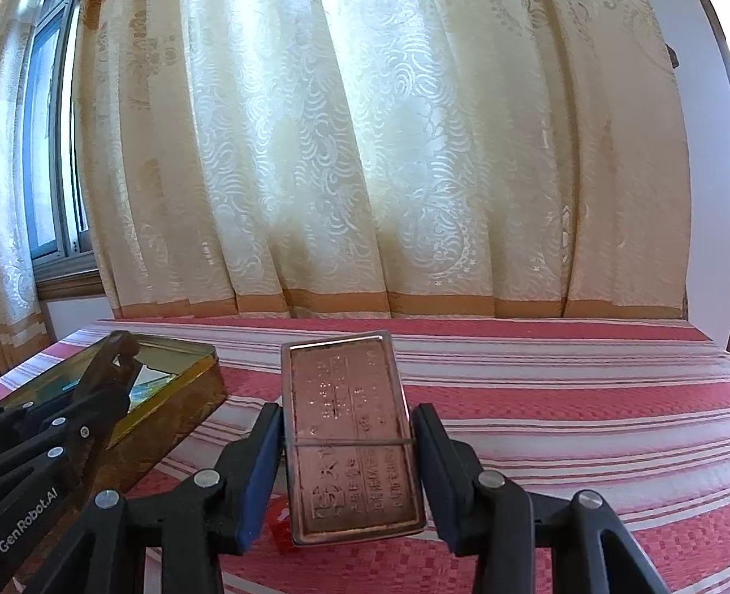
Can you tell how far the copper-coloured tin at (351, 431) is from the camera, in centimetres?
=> 10.5cm
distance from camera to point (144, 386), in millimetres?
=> 272mm
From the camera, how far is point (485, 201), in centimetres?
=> 43.1cm
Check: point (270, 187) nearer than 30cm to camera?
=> no
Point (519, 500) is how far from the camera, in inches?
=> 2.5in
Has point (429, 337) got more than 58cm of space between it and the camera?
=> no
